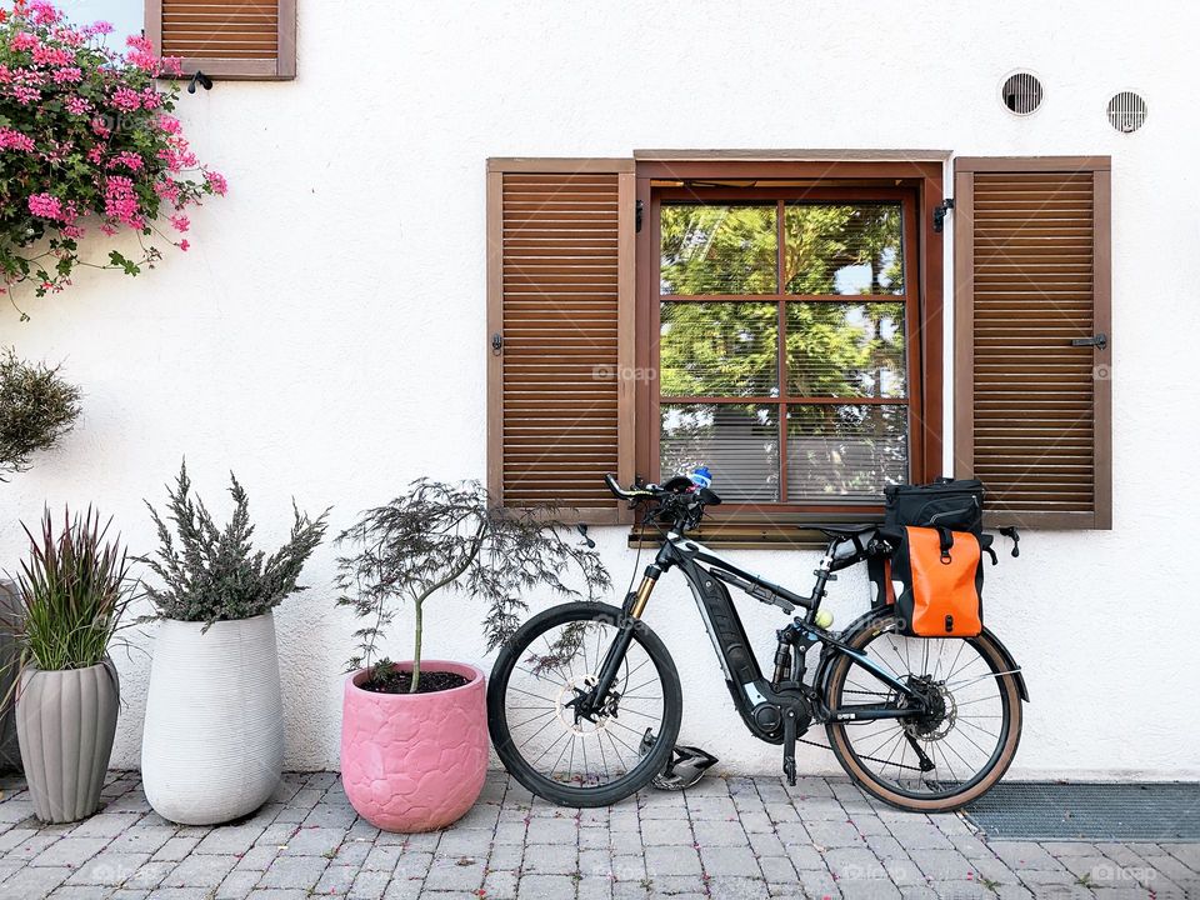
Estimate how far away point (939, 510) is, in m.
3.10
